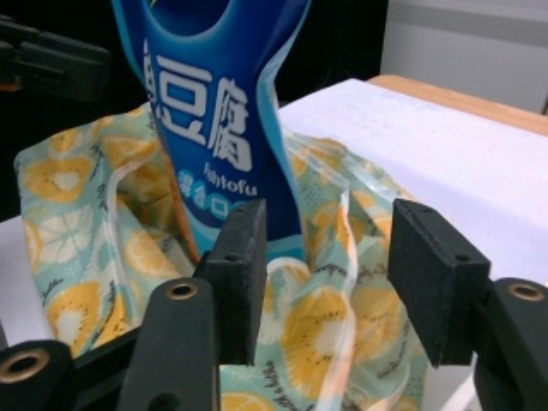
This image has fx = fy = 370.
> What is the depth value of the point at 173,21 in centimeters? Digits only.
16.5
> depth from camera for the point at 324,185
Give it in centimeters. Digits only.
23.8
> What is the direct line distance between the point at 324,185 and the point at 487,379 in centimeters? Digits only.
17.9
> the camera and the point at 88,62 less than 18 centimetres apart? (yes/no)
no
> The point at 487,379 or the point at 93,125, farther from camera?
point at 93,125
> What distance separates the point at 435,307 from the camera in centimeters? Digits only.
7.5
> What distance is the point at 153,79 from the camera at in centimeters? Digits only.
18.9
